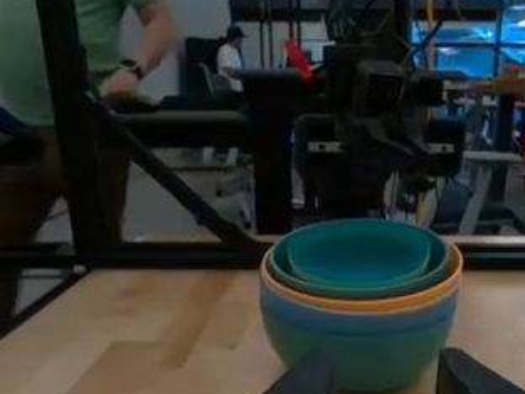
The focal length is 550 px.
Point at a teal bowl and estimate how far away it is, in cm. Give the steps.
Position in the image: (354, 253)
Edges: (286, 254), (429, 254)
Apparent size = 429 − 286 = 143 px
Real size ≈ 12.9 cm
Depth = focal length × real size ÷ apparent size = 550 × 12.9 ÷ 143 = 49.6 cm
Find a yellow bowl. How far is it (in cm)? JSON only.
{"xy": [396, 303], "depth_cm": 39.6}
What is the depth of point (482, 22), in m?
5.123
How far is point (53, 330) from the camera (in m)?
0.574
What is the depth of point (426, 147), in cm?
53.3
